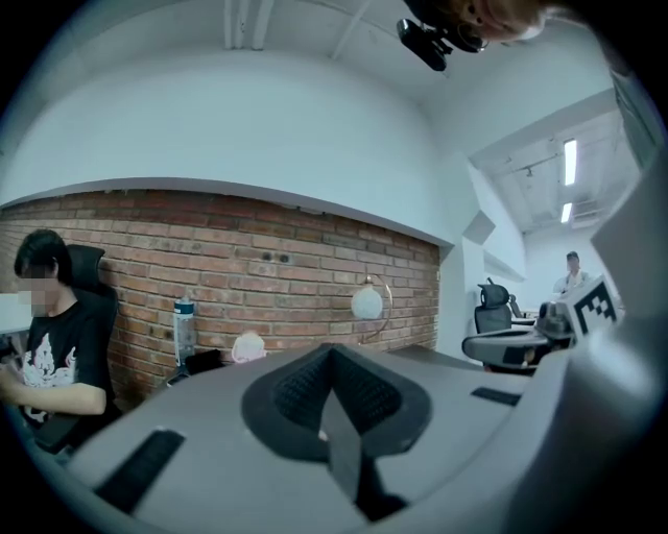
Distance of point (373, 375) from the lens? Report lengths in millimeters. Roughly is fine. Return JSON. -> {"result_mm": 61}
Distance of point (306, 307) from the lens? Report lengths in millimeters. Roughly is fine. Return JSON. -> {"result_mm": 644}
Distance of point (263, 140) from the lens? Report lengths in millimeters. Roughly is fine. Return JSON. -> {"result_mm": 501}
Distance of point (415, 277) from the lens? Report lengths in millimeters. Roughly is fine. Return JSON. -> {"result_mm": 911}
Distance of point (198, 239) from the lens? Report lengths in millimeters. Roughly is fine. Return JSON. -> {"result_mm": 505}
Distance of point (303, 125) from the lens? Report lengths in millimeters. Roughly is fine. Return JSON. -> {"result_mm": 574}
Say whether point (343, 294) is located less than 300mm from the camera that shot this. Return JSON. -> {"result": false}
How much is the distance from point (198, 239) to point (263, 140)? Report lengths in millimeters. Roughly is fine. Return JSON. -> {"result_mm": 470}
